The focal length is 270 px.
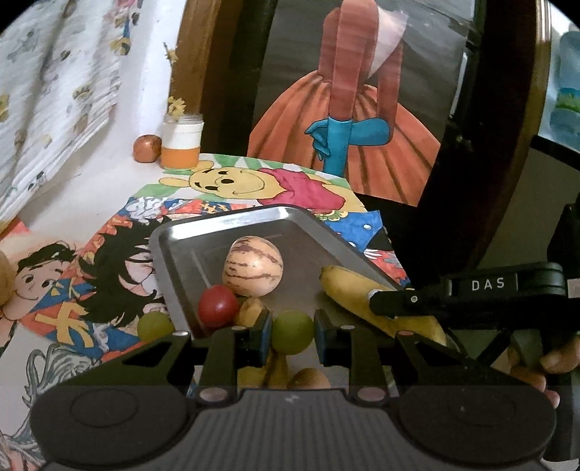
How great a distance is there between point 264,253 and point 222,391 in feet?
0.502

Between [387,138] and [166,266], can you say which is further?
[387,138]

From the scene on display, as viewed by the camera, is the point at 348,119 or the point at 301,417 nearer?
the point at 301,417

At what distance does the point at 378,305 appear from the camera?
185mm

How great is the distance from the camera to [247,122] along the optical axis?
2.325 ft

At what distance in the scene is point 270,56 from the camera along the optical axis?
601 millimetres

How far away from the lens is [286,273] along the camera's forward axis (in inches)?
10.36

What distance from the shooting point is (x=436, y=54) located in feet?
1.857

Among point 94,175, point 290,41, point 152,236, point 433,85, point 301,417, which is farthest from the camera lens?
point 433,85

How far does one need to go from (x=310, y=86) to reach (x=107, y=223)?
2.078 ft

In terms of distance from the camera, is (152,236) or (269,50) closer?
(152,236)

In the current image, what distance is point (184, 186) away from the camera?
1.350 ft

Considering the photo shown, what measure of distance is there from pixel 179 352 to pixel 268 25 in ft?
2.649

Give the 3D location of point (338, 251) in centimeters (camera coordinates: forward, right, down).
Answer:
(29.9, 5.2, 0.1)

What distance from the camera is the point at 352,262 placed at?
28.4 cm

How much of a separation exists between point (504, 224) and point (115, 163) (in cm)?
98.3

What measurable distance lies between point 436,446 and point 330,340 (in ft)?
0.230

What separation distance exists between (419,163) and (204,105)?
0.665 metres

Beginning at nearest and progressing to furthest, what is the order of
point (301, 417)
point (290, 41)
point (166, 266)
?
point (301, 417), point (166, 266), point (290, 41)

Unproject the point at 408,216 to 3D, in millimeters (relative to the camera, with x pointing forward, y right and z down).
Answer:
(876, 409, -120)

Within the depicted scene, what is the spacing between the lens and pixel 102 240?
0.808 feet

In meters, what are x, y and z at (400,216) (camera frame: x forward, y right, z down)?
(0.877, 0.375, -0.119)

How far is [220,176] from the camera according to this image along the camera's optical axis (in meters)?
0.474
